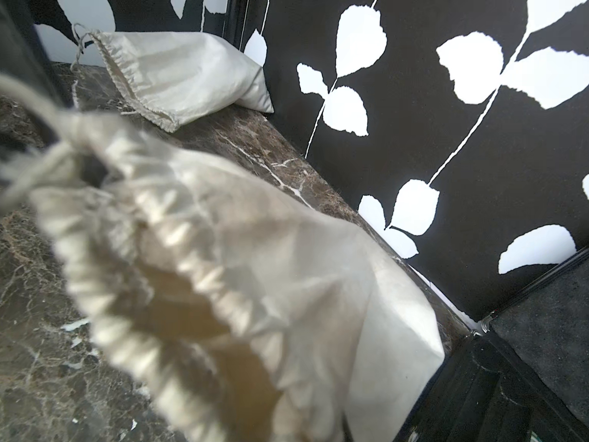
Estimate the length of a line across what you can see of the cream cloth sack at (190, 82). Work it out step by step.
Actual size ≈ 26.2 cm
Endpoints: (114, 82), (264, 82)
Size in pixels = 264 − 114 = 150 px
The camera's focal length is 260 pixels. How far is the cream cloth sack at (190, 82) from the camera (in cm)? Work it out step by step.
Depth = focal length × actual size ÷ size in pixels = 260 × 26.2 ÷ 150 = 45.4 cm
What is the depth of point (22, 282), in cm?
21.1
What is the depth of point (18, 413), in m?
0.168
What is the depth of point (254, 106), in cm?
55.2
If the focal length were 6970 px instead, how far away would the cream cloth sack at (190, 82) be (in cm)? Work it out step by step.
Depth = focal length × actual size ÷ size in pixels = 6970 × 26.2 ÷ 150 = 1217.4 cm
